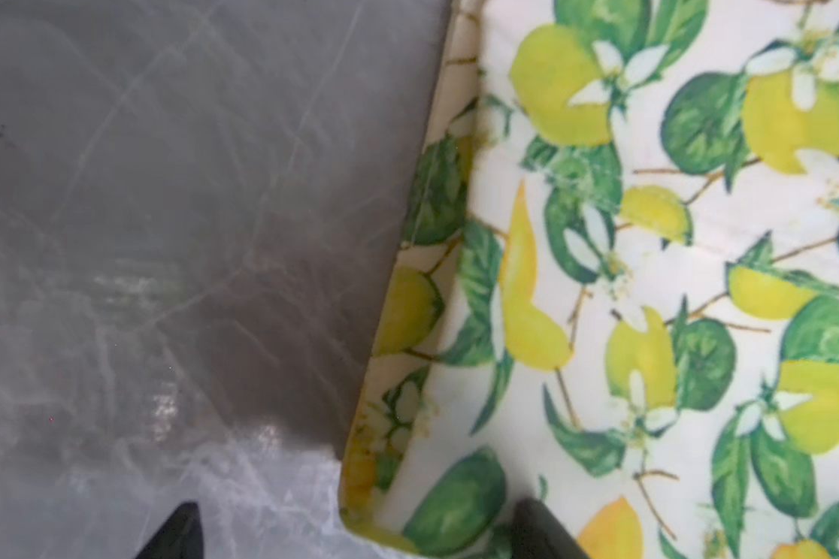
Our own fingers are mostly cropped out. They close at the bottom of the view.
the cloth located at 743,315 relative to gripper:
Right by 3 inches; up by 1 inch; forward by 1 inch
